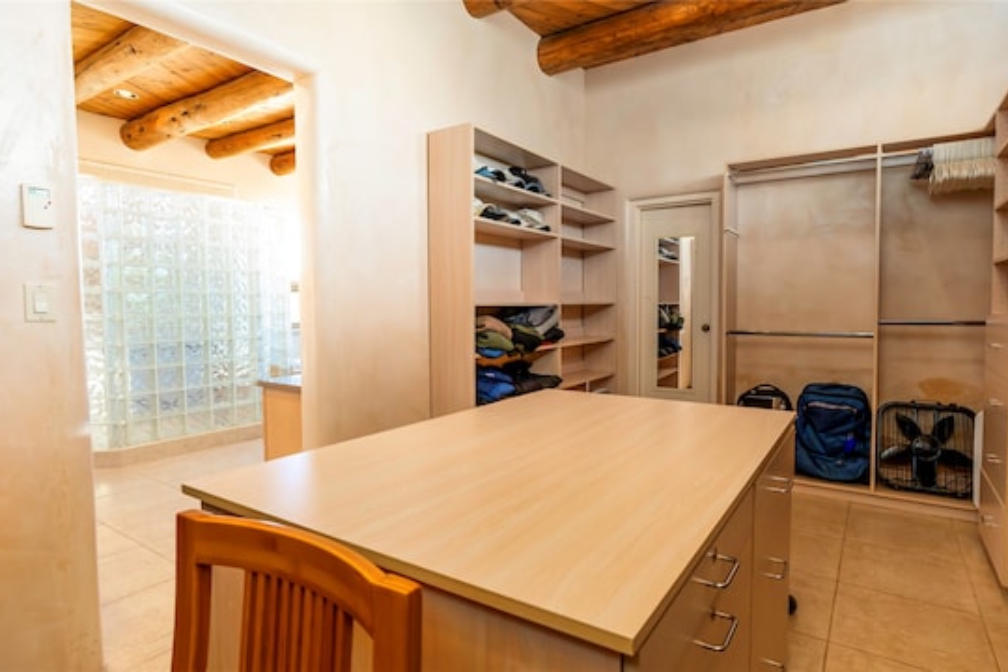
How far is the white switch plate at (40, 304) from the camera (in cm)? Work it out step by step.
Endpoints: (40, 282), (40, 322)
True span ~ 11.5 cm
Apparent span = 322 - 282 = 40 px
Focal length ~ 550 px
Distance = focal length * true span / apparent span = 550 * 11.5 / 40 = 158.1 cm
